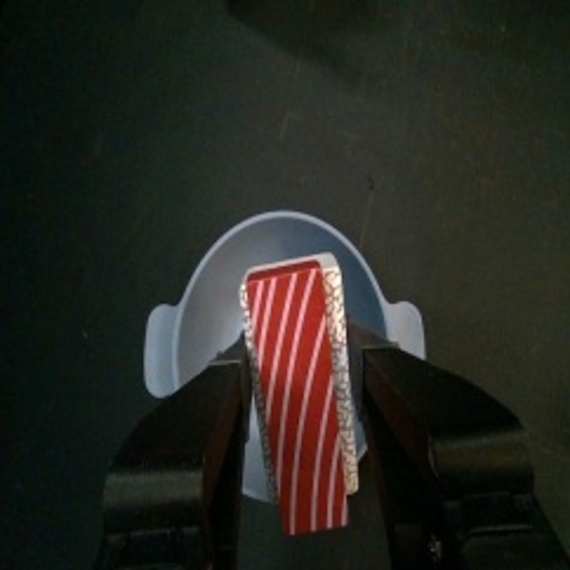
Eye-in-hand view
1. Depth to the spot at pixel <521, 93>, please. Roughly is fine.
~0.24 m
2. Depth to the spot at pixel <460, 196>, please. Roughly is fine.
~0.24 m
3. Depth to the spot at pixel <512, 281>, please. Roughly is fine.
~0.23 m
